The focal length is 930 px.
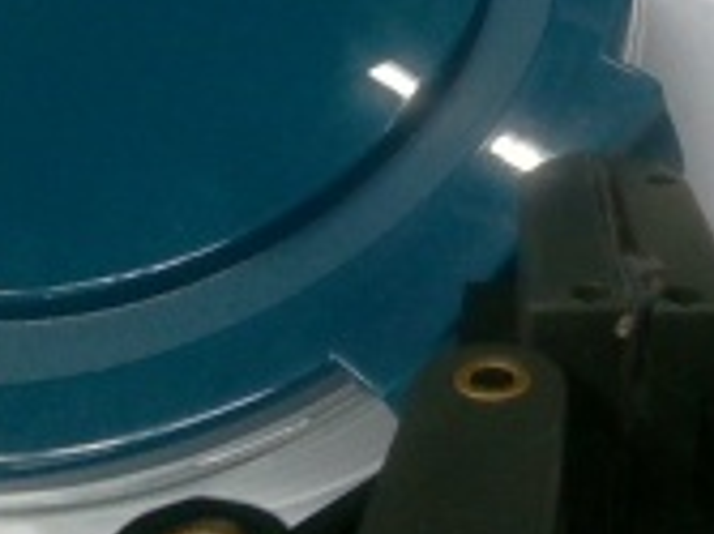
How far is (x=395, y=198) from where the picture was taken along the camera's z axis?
3.92 inches

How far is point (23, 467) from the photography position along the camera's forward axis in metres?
0.096

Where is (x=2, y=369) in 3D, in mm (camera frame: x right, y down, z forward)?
(-35, 10, 102)

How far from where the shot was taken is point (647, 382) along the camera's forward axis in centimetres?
7.2

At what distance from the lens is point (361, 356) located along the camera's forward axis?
3.60 inches

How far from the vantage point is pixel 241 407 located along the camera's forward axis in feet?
0.305

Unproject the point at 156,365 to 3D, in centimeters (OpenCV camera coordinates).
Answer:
(-1.9, 1.0, 9.7)

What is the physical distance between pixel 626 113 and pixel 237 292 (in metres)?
0.045

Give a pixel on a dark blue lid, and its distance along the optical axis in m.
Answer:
(130, 40), 0.126 m

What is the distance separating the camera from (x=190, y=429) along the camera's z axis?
0.094 meters

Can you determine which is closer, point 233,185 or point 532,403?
point 532,403

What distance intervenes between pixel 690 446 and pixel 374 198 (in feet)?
0.140

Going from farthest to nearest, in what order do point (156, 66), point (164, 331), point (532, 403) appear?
1. point (156, 66)
2. point (164, 331)
3. point (532, 403)

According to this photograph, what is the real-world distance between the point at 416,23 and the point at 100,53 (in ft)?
0.139

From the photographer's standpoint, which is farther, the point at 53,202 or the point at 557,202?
the point at 53,202

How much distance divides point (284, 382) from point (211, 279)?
0.015 m

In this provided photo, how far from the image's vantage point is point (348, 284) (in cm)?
9.6

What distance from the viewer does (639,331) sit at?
0.071m
